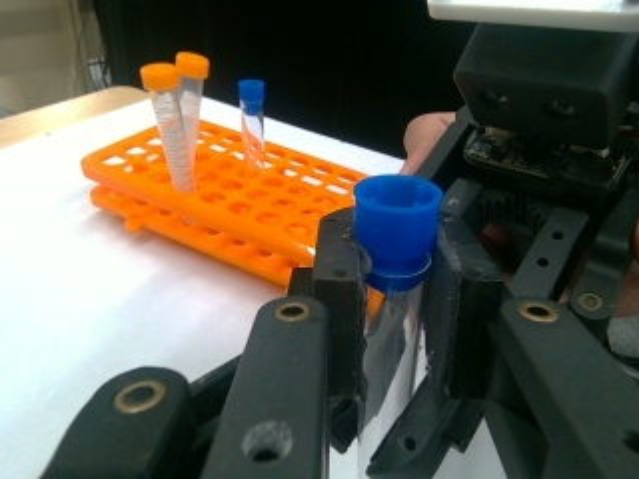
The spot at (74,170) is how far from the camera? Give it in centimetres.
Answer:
40.4
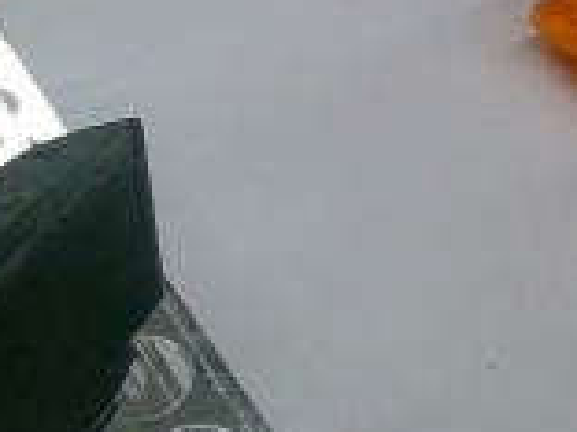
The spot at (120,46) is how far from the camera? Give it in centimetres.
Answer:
37.0
